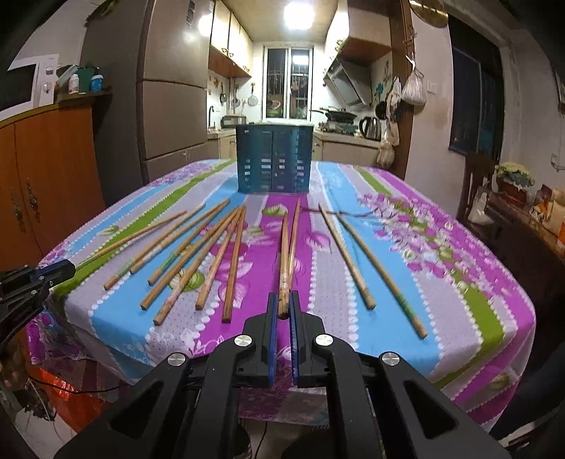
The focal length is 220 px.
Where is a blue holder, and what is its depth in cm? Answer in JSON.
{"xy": [275, 159], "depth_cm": 39.4}
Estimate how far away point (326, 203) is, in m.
0.393
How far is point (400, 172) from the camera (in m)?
1.321
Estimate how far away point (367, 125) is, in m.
1.539
